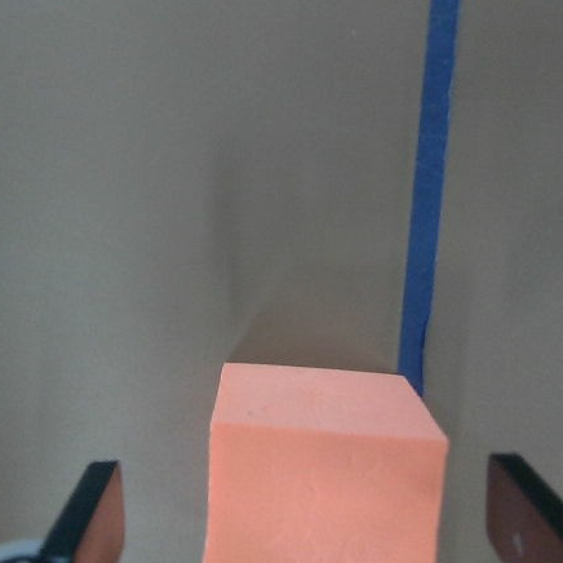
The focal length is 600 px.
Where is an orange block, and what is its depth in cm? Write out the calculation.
Location: (328, 456)
Edge pixels: (209, 462), (443, 474)
Size in pixels = sqrt((443 - 209)^2 + (474 - 462)^2) = 234 px
True size ≈ 5.9 cm
Depth = focal length * true size / size in pixels = 600 * 5.9 / 234 = 15.1 cm
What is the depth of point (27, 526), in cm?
21.4
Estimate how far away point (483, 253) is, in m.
0.20
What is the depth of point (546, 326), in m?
0.20
